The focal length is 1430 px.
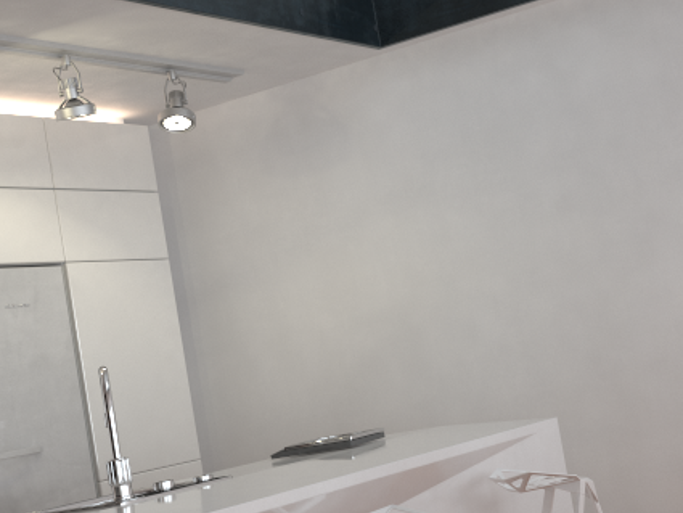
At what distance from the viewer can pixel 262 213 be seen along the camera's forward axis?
6.59 metres

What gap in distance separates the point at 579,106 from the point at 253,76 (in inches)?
57.6

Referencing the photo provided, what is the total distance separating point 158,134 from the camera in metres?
6.93

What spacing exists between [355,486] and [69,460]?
2.09m

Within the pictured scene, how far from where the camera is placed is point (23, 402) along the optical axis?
5.73 meters

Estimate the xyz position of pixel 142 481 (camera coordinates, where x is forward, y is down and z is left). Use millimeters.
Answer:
(6163, 955, 839)

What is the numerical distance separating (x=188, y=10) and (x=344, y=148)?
1.44 m

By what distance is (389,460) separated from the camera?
4348 millimetres

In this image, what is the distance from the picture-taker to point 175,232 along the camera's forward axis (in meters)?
6.88

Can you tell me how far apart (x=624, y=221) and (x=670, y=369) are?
61 cm

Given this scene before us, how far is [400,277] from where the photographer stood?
20.2 ft

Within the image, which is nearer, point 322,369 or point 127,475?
point 127,475

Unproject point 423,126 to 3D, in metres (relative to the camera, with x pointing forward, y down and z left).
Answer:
(6.09, -0.56, -0.35)

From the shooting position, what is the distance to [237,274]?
6.68 meters

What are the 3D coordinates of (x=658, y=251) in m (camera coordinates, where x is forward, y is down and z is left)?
(5.49, -0.02, -1.24)

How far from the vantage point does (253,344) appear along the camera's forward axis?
21.8 ft

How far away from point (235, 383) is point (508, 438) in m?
2.10

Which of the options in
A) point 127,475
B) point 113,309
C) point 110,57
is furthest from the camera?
point 113,309

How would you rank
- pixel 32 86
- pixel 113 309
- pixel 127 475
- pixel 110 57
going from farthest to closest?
pixel 113 309
pixel 32 86
pixel 110 57
pixel 127 475

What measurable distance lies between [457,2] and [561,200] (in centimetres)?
92

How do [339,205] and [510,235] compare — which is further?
[339,205]

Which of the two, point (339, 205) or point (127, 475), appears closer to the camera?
point (127, 475)

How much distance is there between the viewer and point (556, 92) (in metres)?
5.73
